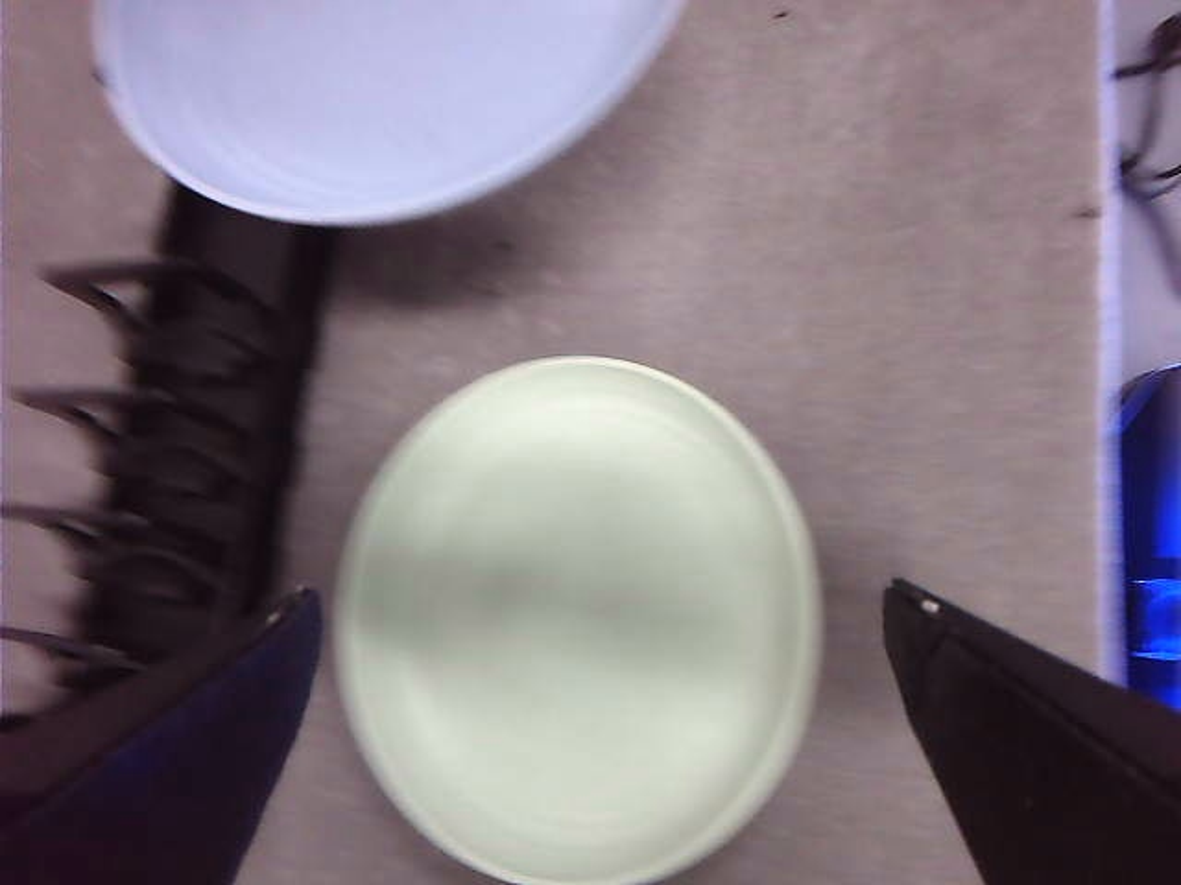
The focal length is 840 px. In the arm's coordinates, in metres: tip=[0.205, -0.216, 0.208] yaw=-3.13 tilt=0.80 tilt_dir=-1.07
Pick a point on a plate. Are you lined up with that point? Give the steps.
Plate: at (580, 603)
Spot straight below the gripper: (847, 676)
Error right in the image ≈ -0.104 m
Error up in the image ≈ 0.032 m
Image right, in the arm's axes = (cos(yaw), sin(yaw)) = (cos(-3.13), sin(-3.13)) = (-1.000, -0.012)
Image up, in the arm's axes = (-sin(yaw), cos(yaw)) = (0.012, -1.000)
Move = error right * image right + error up * image up = -0.104 * (-1.000, -0.012) + 0.032 * (0.012, -1.000) = (0.104, -0.031) m
Target = tip + move = (0.205, -0.216) + (0.104, -0.031) = (0.309, -0.247) m
Distance to move = sqrt(0.104^2 + (-0.031)^2) = 0.109 m
Lined up (within 0.02 m)? 0.109 >= 0.02, so no
